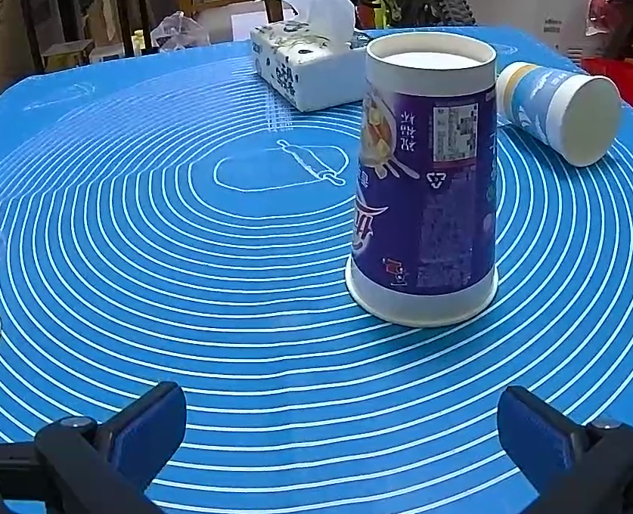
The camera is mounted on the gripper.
What's the camera depth reading for the tall purple paper cup at (426, 186)? I need it in inches.
8.9 inches

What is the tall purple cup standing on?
The blue mat

If I'm looking through this camera, how far away is the blue-and-white cup at (559, 112)? I need it in inches.
13.6 inches

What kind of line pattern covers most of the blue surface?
It is covered with white, curved lines forming nested rings.

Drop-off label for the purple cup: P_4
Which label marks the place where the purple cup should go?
The purple cup should go to P_4.

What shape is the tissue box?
The tissue box is a rectangular block.

